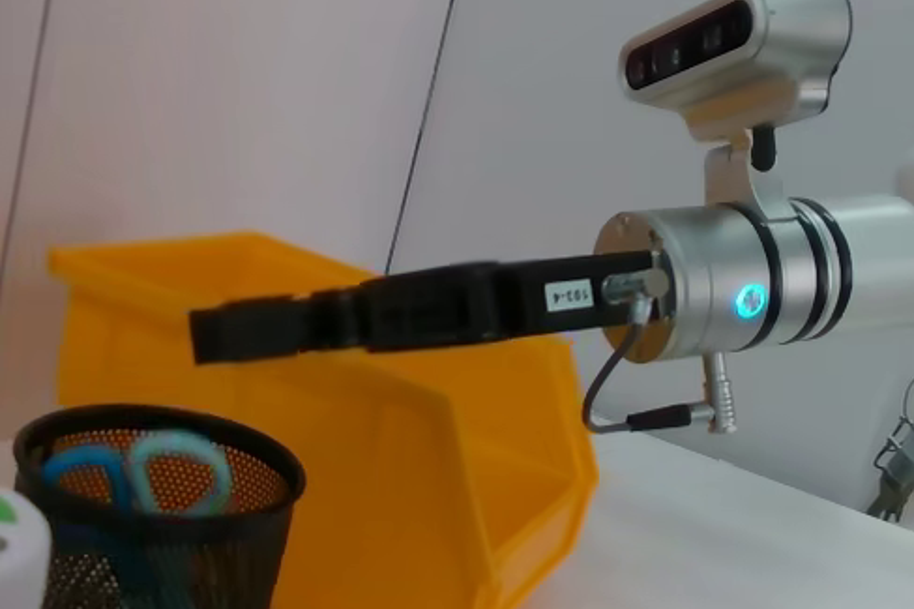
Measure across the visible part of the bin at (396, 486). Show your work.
Real size ≈ 23.7 cm
Edges: (61, 356), (576, 536)
Size in pixels = √((576 - 61)² + (536 - 356)²) = 546 px
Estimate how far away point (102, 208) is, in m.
0.571
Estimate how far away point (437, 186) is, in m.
0.906
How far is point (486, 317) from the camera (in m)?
0.364
